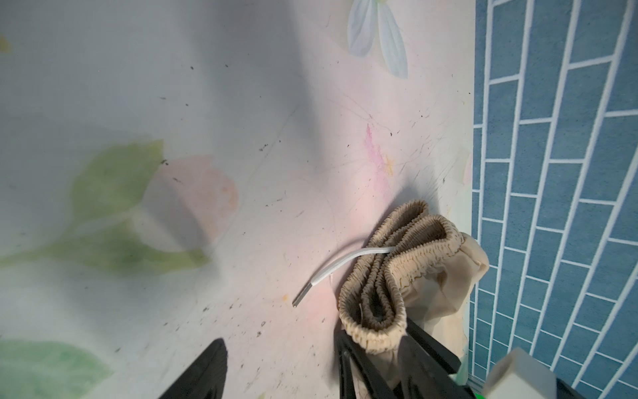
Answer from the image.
camera-to-pixel (202, 64) distance	4 inches
lens-to-pixel (145, 54) distance	3 inches
which nearer pixel (310, 255) vs pixel (88, 39)	pixel (88, 39)
pixel (80, 101) distance to camera	3 inches
